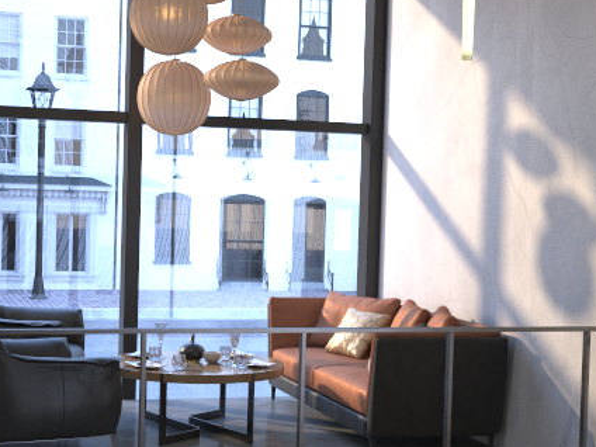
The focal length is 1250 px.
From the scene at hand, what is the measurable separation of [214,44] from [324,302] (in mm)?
2191

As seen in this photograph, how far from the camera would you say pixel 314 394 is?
26.3ft

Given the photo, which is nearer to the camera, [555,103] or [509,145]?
[555,103]

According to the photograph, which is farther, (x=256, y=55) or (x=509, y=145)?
(x=256, y=55)

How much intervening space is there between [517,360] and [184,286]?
19556mm

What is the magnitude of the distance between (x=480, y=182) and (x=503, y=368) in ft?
4.00

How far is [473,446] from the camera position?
7.51m

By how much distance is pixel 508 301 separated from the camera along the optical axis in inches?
290

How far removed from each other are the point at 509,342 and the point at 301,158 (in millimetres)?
19892

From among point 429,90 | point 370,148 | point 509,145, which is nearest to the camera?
point 509,145

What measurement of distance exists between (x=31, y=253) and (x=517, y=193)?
764 inches

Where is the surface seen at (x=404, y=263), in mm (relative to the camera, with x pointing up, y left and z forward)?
(-286, -758, 8893)

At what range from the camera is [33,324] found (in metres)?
7.63

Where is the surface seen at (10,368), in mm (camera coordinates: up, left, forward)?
(-756, 1492, 6467)

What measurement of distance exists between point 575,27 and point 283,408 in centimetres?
344

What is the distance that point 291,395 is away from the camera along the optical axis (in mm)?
8458

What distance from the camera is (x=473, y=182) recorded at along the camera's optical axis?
7.85m

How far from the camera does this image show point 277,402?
8.88 m

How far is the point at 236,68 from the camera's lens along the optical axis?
24.6ft

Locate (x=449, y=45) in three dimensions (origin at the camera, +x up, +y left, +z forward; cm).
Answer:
(117, -100, 824)

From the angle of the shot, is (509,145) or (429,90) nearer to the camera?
(509,145)

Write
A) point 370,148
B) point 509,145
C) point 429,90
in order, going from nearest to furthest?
point 509,145 < point 429,90 < point 370,148

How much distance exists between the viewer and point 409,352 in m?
7.04
